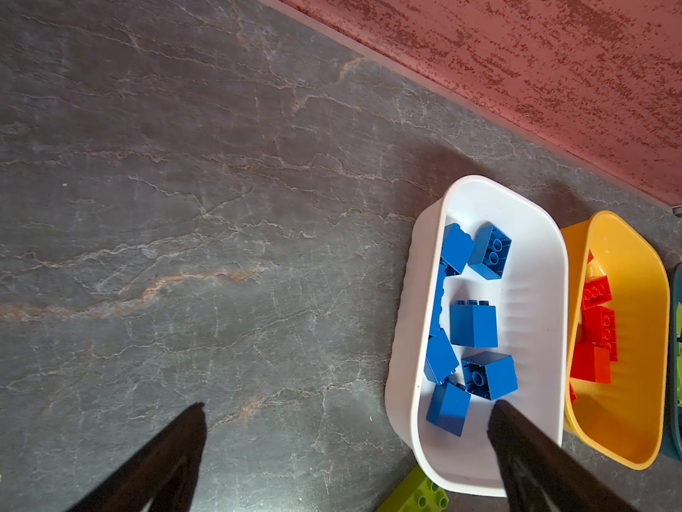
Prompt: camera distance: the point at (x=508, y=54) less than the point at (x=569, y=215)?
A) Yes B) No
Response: A

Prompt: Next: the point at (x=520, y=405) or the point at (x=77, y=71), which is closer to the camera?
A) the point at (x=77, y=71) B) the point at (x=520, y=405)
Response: A

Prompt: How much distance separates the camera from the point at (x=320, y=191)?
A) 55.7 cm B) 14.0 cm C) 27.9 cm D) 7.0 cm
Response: C

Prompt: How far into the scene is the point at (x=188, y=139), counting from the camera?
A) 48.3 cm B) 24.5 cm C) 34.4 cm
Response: B

